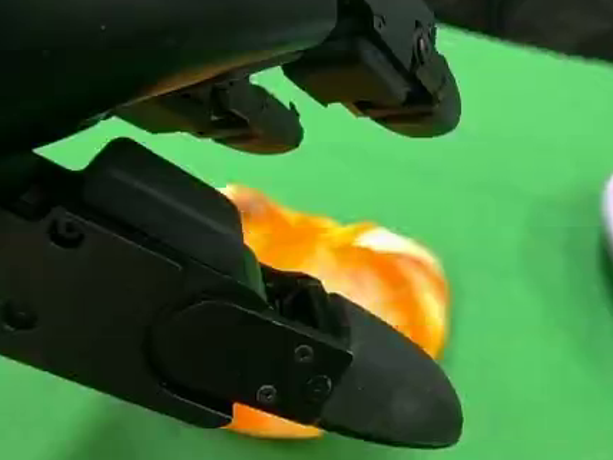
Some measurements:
- What's the distance to the surface at (413, 225) from the camera position? A rough figure will do. Reply in plain English.
- That's 272 millimeters.
- Of the surface at (102, 2) and the surface at (602, 401), which has the smaller depth? Reply in plain English.
- The surface at (102, 2) is closest.
- am i right that the surface at (496, 92) is further from camera than the surface at (600, 13)
- no
- distance from camera to the surface at (76, 275)? A rough figure will do. Reply in plain English.
- Estimated at 85 millimeters.
- In three-dimensional space, how far apart are the surface at (602, 401) and the surface at (102, 2)? A rough figure will do. Reply in plain English.
- 200 millimeters
- How far is the surface at (321, 207) from me, looking through this camera? A rough figure will do. Reply in plain English.
- Roughly 282 millimeters from the viewpoint.
